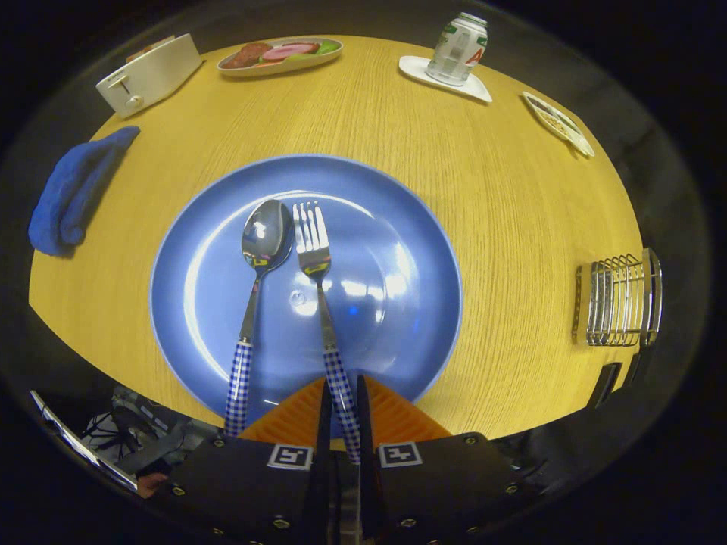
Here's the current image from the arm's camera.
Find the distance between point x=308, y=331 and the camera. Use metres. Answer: 0.150
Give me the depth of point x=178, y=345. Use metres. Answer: 0.127
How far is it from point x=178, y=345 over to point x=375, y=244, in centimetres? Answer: 16.3
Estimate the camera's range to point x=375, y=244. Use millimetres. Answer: 177
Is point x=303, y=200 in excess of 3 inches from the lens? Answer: Yes
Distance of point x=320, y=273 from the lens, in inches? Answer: 6.2
